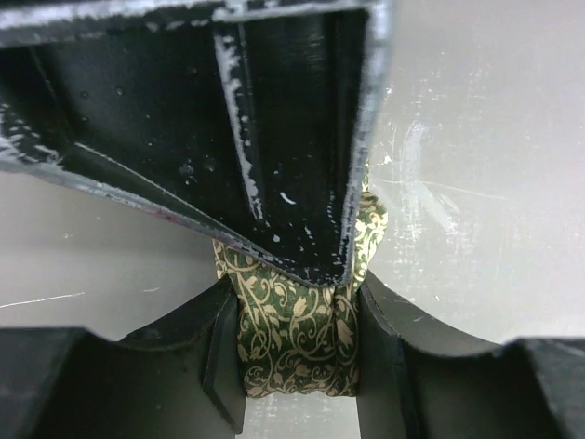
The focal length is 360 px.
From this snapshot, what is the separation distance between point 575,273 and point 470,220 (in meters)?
0.057

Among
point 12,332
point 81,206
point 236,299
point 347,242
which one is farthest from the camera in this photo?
point 81,206

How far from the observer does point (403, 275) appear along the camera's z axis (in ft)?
0.526

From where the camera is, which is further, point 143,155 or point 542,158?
point 542,158

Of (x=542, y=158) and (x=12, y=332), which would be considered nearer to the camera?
(x=12, y=332)

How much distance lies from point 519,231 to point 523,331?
0.047 metres

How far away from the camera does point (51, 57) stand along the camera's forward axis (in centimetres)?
5.4

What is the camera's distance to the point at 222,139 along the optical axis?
6.7cm

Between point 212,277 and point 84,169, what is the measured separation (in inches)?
3.90

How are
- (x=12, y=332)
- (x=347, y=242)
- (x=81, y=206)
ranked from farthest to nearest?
(x=81, y=206) → (x=347, y=242) → (x=12, y=332)

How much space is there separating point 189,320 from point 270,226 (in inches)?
1.21

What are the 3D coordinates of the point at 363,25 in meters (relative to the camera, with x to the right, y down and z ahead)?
(0.010, -0.027, 0.050)

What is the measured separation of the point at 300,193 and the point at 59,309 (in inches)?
5.34

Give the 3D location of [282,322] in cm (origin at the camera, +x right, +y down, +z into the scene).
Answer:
(-0.2, 2.4, 8.6)

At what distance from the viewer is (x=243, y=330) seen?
0.254 ft

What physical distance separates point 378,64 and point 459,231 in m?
0.126

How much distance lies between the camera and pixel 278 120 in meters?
0.064

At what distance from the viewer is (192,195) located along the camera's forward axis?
3.02 inches

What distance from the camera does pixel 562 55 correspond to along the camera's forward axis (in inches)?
6.11

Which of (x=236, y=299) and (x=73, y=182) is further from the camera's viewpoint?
(x=236, y=299)

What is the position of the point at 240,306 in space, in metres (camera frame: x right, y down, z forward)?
(-0.016, 0.027, 0.111)

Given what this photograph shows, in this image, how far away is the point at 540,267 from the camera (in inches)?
6.38

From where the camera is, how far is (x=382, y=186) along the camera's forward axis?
15.7 cm
